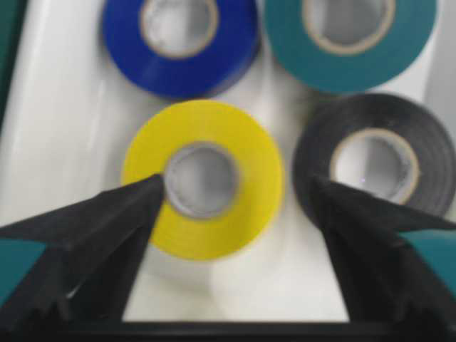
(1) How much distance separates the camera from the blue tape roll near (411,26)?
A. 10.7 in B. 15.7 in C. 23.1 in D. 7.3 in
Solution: D.
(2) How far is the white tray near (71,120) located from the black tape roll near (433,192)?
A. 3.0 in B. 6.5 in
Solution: B.
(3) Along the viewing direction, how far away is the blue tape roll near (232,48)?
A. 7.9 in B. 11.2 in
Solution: A.
